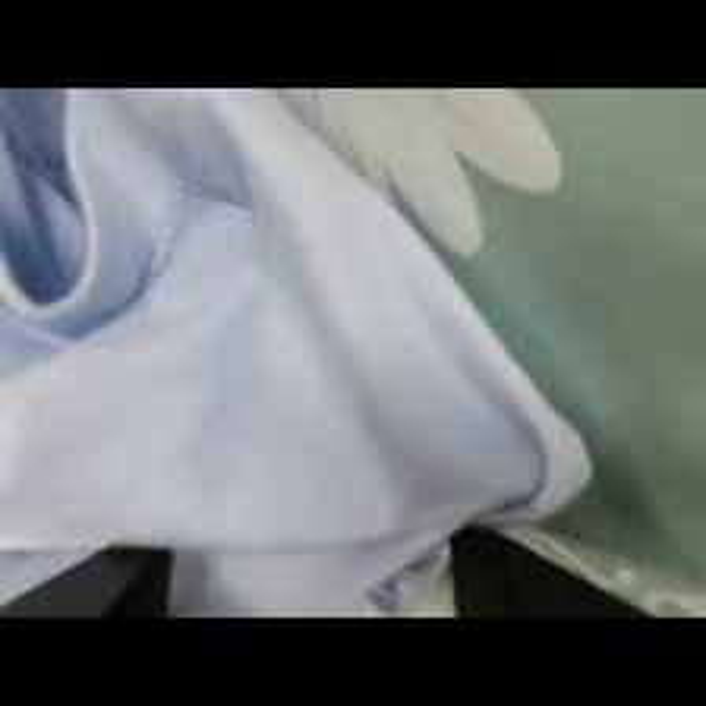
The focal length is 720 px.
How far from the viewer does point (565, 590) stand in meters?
0.149

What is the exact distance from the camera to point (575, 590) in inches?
5.84
